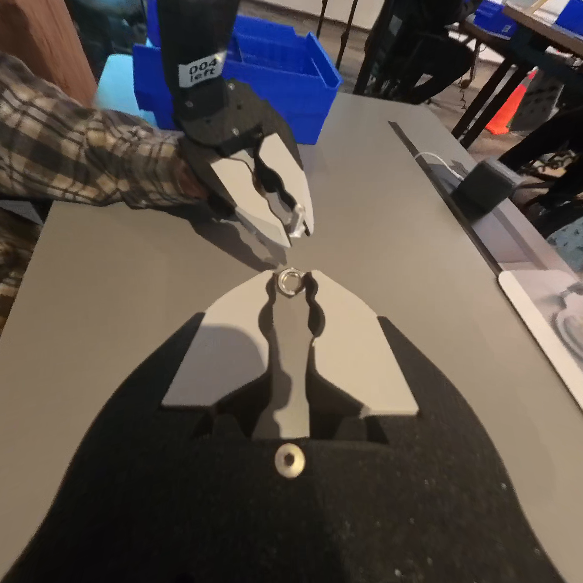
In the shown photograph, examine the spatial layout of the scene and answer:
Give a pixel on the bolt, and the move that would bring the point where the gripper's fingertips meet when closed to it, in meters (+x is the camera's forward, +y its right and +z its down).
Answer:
(296, 220), offset (0.050, 0.004, -0.046)

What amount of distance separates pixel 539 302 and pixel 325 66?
50.0 centimetres

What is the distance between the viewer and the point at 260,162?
0.696ft

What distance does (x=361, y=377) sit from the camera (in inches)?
2.79

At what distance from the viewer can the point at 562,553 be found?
207 millimetres

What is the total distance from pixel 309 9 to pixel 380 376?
18.230 feet

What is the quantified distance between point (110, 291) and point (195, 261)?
0.09 meters

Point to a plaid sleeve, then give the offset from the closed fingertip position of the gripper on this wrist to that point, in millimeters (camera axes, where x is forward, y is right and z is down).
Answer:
(78, 151), offset (114, -224, -138)

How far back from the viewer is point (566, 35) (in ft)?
3.91

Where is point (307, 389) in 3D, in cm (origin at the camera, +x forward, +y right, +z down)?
(21.5, 1.4, 8.6)

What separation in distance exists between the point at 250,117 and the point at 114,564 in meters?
0.26

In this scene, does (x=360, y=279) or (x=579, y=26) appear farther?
(x=579, y=26)

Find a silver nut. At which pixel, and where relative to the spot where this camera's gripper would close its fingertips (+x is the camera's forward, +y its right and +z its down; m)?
[290, 281], offset (-0.003, -0.001, 0.004)

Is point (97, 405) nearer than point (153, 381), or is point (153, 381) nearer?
point (153, 381)

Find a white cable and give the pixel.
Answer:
(439, 158)

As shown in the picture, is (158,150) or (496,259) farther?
(496,259)

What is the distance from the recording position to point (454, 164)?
536mm

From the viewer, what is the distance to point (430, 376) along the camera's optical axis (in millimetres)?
72

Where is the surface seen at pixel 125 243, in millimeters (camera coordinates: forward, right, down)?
(271, -184, -53)

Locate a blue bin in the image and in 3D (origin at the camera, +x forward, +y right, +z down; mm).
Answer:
(284,78), at (348, -10, -303)

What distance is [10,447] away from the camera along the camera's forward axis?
0.17 m

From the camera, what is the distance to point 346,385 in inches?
2.69
